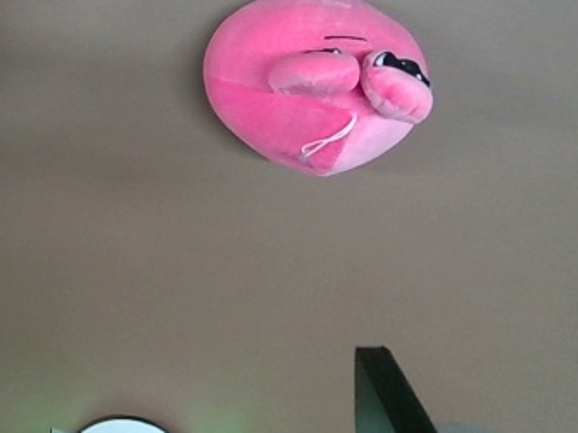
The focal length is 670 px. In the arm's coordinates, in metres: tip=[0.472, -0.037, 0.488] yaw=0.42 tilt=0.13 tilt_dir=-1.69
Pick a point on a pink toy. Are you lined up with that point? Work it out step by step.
Pink toy: pixel (314, 80)
Spot straight below the gripper: (216, 81)
Gap right in the image ~ 0.071 m
Gap up in the image ~ 0.019 m
Image right, in the arm's axes = (cos(yaw), sin(yaw)) = (cos(0.42), sin(0.42)) = (0.913, 0.408)
Image up, in the arm's axes = (-sin(yaw), cos(yaw)) = (-0.408, 0.913)
Move = gap right * image right + gap up * image up = 0.071 * (0.913, 0.408) + 0.019 * (-0.408, 0.913) = (0.057, 0.046) m
Target = tip + move = (0.472, -0.037) + (0.057, 0.046) = (0.529, 0.009) m
Length of the move = sqrt(0.057**2 + 0.046**2) = 0.073 m
Lined up (within 0.02 m)? 0.073 >= 0.02, so no
